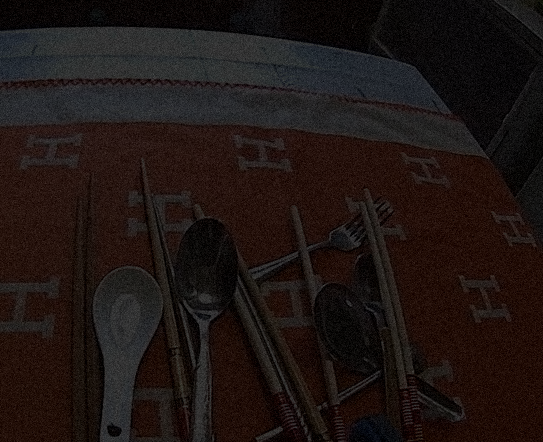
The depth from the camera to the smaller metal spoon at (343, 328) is 28.0 cm.
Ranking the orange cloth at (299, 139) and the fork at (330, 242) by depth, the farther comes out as the orange cloth.
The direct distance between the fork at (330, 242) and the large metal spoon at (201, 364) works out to 14.1 cm.
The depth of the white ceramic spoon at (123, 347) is 24.4 cm.
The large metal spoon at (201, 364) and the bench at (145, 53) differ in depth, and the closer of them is the large metal spoon.
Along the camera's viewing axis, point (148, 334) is 25.4 cm out.
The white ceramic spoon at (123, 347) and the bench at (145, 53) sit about 36.2 cm from each other.
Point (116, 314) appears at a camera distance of 25.7 cm.
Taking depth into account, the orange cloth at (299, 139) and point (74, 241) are 22.6 cm apart.
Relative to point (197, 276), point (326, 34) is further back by 102.1 cm.
